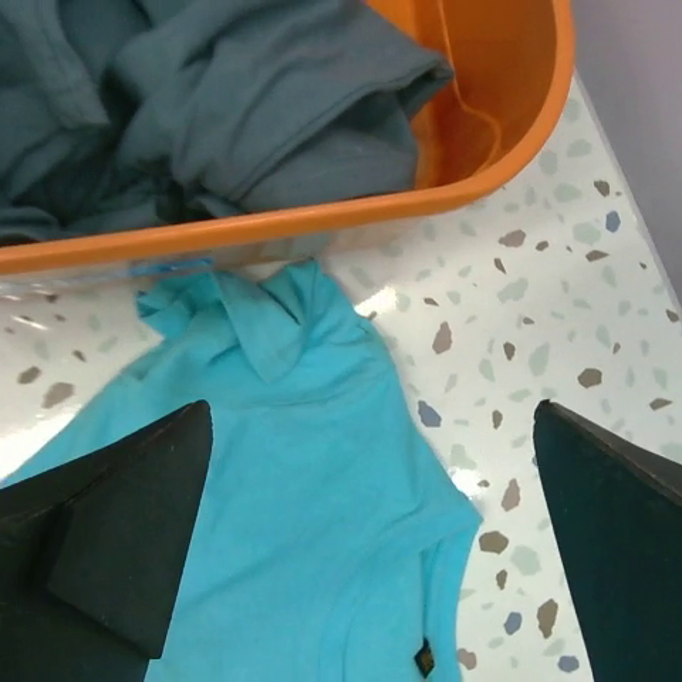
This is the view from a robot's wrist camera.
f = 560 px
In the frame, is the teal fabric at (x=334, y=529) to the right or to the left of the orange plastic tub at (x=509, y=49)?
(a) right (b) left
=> (b) left
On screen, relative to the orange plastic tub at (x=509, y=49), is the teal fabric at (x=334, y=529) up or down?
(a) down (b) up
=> (a) down
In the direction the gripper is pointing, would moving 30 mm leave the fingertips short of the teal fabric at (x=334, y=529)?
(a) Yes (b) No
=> (a) Yes
